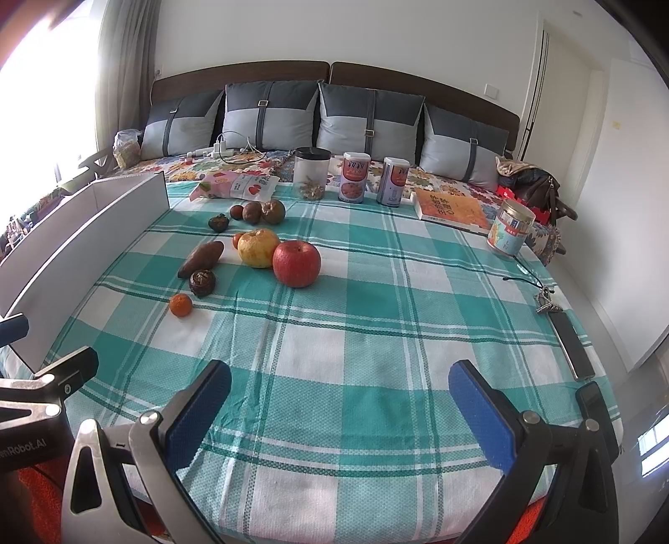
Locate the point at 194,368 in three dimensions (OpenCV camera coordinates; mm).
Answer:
(-162, 90, 247)

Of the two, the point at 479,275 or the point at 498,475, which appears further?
the point at 479,275

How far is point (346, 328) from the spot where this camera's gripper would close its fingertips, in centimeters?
19.2

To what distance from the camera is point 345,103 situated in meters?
1.109

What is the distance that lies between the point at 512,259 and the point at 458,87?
1.387 meters

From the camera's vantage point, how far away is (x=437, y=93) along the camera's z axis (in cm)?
112.7

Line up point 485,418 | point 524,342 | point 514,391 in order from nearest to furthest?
point 485,418 → point 514,391 → point 524,342

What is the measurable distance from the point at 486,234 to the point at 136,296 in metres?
0.762

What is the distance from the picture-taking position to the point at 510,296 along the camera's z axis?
1.337ft

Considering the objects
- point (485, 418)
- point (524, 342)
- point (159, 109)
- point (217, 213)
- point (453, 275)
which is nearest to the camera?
point (485, 418)

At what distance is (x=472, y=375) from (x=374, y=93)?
148.3 cm

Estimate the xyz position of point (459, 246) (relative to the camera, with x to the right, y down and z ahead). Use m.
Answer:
(0.268, -0.091, 0.521)

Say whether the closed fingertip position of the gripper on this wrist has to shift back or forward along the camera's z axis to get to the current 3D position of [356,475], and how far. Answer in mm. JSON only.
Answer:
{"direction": "forward", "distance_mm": 60}

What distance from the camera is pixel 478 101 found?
44.20 inches

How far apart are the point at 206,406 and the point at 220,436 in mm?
163

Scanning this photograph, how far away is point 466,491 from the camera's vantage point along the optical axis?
17.1 cm

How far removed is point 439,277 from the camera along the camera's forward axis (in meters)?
0.424

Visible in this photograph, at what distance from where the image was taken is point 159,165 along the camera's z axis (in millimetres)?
1047

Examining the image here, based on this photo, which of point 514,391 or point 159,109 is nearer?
point 514,391

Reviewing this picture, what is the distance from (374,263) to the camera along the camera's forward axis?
0.429 meters

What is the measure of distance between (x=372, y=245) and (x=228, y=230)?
0.278 meters

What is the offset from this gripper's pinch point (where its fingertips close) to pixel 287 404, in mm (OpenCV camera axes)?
(-52, 81, 107)

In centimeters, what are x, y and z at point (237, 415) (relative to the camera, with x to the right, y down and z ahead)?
(-9.9, 12.6, 21.7)

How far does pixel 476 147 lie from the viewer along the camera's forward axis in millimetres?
1153

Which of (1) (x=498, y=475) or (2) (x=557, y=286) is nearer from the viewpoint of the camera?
(1) (x=498, y=475)

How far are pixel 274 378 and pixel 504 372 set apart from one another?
295mm

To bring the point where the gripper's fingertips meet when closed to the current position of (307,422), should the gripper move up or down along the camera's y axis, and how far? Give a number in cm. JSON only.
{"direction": "down", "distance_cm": 9.4}
